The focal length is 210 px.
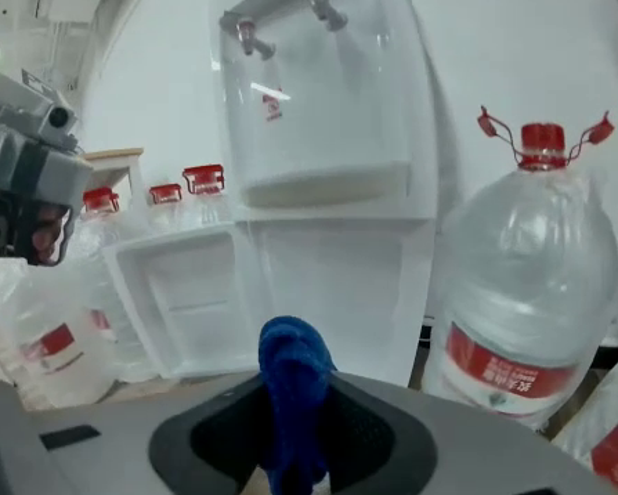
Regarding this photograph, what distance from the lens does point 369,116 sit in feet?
0.687

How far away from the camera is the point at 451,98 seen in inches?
13.64

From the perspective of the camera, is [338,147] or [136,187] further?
[136,187]

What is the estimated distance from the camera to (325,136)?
248 mm

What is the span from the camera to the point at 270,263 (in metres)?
0.387

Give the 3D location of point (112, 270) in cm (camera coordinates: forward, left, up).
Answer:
(32.8, 40.2, -3.8)

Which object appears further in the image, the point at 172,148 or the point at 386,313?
the point at 172,148

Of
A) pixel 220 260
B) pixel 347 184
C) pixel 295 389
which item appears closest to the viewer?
pixel 295 389

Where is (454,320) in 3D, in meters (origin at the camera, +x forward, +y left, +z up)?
(0.259, -0.214, -0.102)

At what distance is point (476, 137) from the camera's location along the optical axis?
0.345 meters

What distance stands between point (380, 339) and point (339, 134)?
12.00 inches

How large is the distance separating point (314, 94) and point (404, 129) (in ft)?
0.409

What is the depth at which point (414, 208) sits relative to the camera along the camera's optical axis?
196 millimetres

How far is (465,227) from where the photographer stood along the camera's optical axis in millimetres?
244

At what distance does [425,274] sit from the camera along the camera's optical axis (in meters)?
0.243

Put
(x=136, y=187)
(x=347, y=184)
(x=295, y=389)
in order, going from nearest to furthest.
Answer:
1. (x=295, y=389)
2. (x=347, y=184)
3. (x=136, y=187)

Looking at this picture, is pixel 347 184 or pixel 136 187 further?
pixel 136 187

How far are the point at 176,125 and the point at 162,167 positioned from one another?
0.258 meters

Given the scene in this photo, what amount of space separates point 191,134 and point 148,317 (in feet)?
2.450

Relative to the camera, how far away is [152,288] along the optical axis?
14.92 inches

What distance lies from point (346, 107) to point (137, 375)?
755 mm

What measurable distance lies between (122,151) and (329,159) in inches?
41.01

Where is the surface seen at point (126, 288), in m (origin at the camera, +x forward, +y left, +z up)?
(0.343, 0.381, -0.077)
